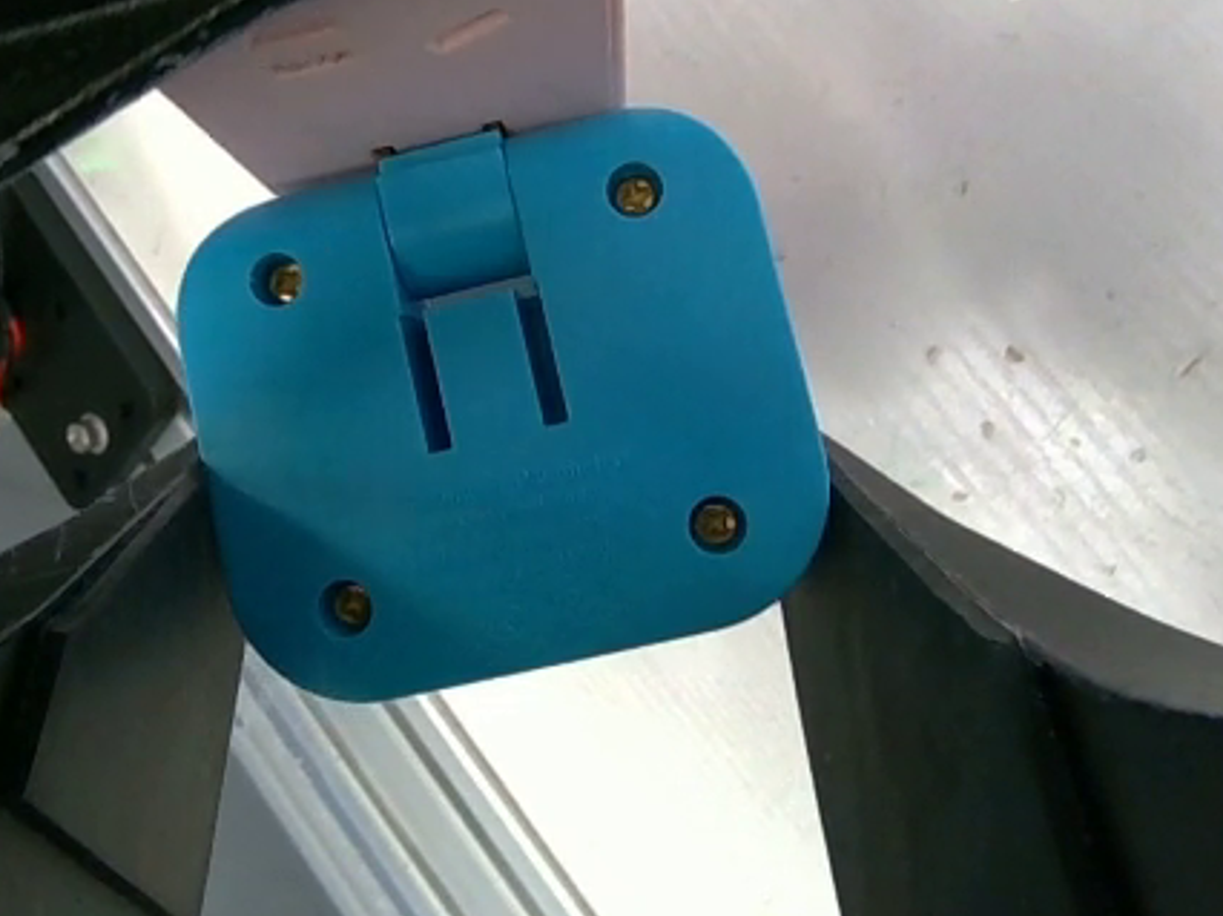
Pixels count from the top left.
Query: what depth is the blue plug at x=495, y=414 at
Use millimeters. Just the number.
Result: 117
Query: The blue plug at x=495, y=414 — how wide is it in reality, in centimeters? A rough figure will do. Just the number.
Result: 6
